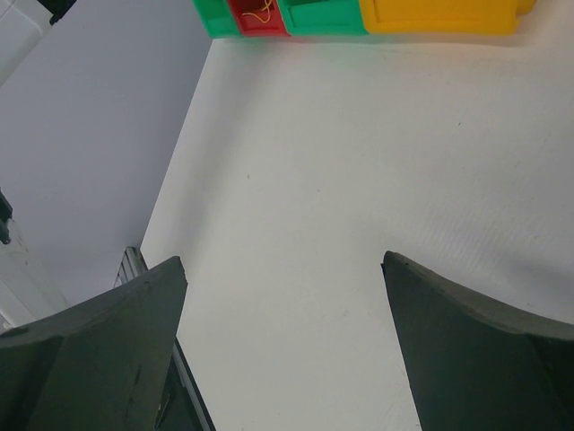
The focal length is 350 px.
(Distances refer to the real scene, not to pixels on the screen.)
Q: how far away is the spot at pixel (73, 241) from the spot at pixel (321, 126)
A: approximately 617 mm
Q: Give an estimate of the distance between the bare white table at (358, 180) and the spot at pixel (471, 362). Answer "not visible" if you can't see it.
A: approximately 240 mm
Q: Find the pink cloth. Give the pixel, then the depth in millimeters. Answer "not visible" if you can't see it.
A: not visible
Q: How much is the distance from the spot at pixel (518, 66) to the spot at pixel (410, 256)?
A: approximately 142 mm
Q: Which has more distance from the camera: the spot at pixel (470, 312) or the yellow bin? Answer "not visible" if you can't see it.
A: the yellow bin
